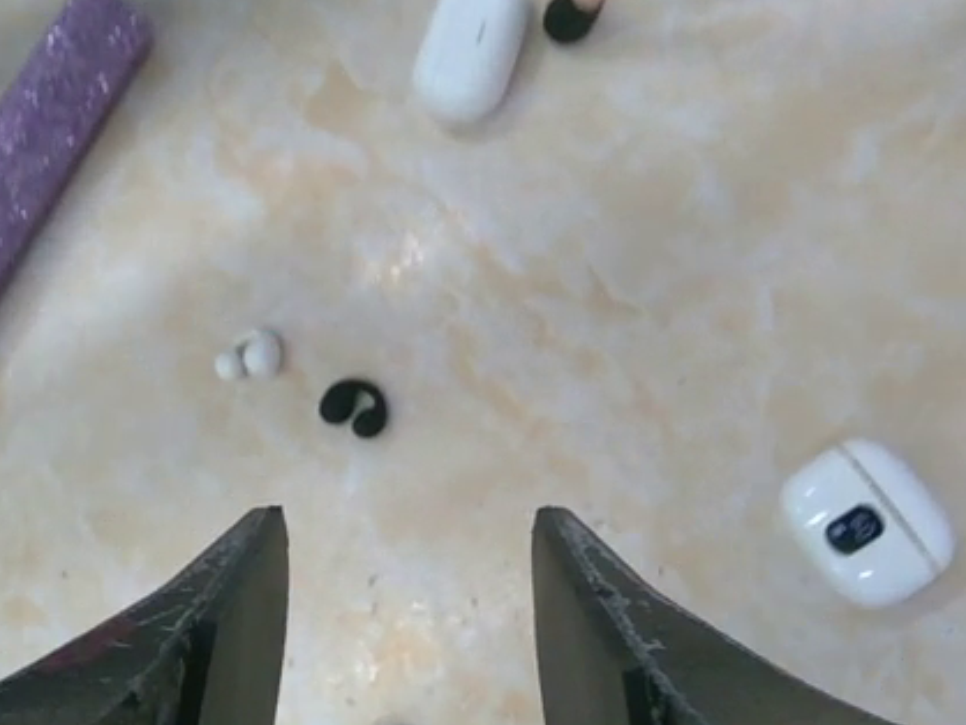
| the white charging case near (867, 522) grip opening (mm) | 43 |
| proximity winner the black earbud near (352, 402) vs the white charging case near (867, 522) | white charging case |
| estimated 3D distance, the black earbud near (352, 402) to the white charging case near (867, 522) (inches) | 7.6 |
